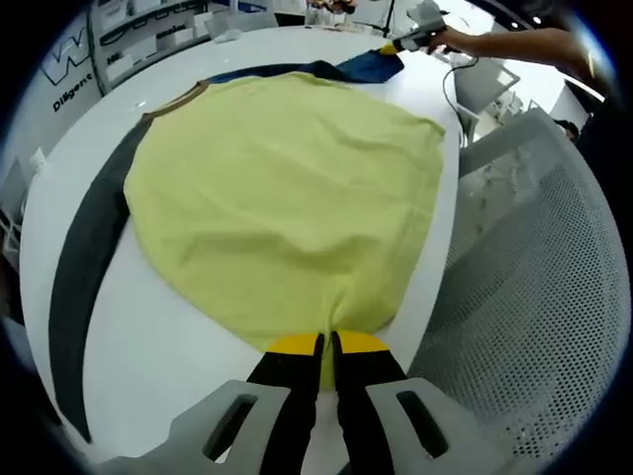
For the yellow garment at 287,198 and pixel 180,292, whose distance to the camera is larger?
yellow garment at 287,198
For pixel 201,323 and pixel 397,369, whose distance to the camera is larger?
pixel 201,323
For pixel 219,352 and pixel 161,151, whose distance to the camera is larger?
pixel 161,151
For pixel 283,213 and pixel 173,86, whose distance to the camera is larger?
pixel 173,86
